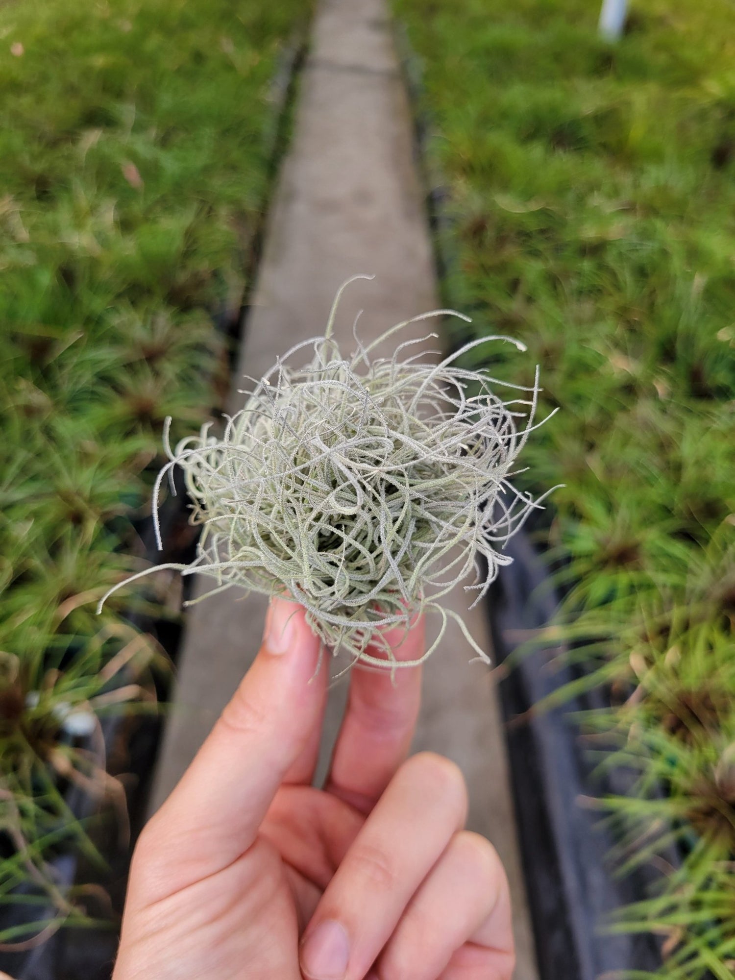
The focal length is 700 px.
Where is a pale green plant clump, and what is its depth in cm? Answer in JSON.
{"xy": [361, 489], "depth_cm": 15.2}
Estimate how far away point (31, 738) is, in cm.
22.2
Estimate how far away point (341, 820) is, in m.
0.21
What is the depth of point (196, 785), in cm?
15.7
